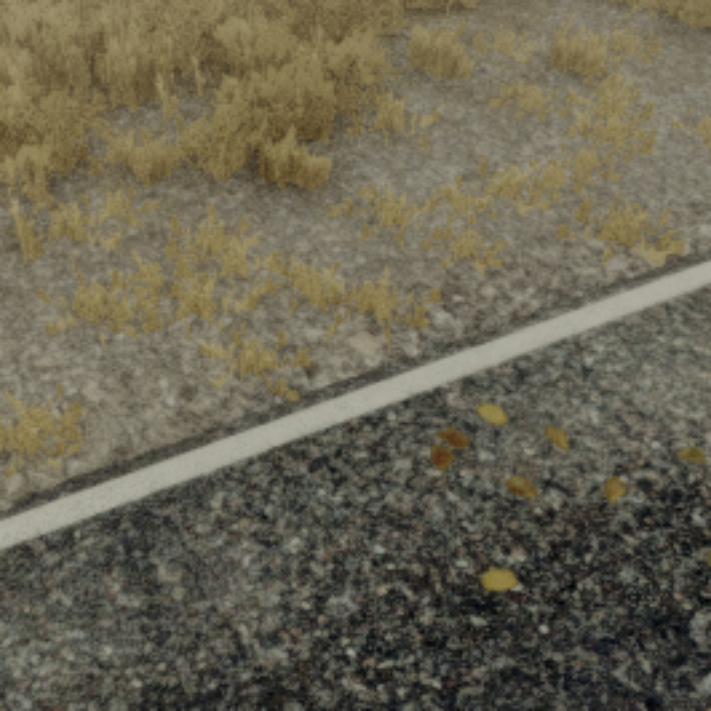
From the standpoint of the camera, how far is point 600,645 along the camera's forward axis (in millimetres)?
3422

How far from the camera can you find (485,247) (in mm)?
5590

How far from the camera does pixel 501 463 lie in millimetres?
4128

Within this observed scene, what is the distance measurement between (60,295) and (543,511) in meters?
2.90

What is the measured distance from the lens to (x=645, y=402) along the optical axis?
4.58 m

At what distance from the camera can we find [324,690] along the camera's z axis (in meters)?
3.08

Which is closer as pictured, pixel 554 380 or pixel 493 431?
pixel 493 431

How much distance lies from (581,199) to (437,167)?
957 millimetres

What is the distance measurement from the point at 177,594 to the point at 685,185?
4.72 meters

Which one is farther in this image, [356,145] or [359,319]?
[356,145]

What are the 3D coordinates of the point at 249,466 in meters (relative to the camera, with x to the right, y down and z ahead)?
(-0.50, 0.52, 3.93)

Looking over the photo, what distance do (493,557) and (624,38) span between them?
5.47 metres

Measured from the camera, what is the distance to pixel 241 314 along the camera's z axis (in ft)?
16.3

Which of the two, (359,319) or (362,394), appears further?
(359,319)

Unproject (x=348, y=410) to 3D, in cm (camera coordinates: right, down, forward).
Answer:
(-5, 29, 431)

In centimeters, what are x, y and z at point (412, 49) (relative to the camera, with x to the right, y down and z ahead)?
(35, -224, 731)

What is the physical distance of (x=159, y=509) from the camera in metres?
3.67

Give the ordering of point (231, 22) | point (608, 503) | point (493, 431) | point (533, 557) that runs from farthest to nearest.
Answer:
1. point (231, 22)
2. point (493, 431)
3. point (608, 503)
4. point (533, 557)

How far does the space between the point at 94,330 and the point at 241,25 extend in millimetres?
3060

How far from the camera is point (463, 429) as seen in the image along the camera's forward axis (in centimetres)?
429

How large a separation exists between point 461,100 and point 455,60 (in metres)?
0.36

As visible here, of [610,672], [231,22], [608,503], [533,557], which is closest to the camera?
[610,672]

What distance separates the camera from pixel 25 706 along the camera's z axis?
284cm
